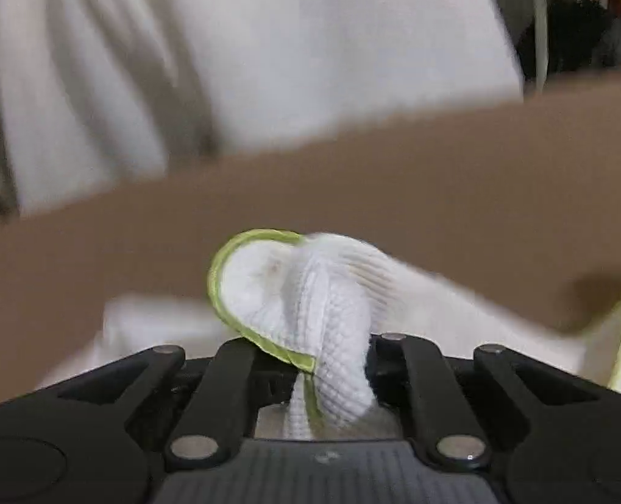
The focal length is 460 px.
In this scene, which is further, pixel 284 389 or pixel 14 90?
pixel 14 90

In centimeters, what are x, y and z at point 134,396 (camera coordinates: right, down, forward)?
(-3.3, 2.7, 7.8)

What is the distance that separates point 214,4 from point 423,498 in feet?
2.044

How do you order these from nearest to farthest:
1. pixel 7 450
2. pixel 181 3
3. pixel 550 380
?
pixel 7 450 < pixel 550 380 < pixel 181 3

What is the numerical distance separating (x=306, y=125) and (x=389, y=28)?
0.186 meters

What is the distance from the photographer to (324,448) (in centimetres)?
6.7

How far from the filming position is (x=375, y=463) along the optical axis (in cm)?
6.2

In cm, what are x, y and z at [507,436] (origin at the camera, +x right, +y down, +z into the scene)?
(3.5, 3.4, 7.1)

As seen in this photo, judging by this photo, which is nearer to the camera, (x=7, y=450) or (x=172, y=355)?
(x=7, y=450)

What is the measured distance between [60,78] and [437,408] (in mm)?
782

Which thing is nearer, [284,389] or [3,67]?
[284,389]

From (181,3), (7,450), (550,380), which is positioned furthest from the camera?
(181,3)

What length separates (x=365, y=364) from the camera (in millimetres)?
107

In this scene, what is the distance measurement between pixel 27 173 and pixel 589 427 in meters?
0.846

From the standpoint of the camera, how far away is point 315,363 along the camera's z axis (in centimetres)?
10.5

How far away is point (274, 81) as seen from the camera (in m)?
0.598

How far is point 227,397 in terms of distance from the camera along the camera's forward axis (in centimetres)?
8.0

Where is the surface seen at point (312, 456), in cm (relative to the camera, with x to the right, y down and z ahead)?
(0.0, 3.1, 6.4)

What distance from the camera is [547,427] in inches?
2.52

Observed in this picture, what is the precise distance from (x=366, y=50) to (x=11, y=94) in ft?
1.952

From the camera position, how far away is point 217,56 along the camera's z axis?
1.861ft

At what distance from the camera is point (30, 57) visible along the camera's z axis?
1.989 feet

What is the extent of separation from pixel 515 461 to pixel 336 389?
51 mm
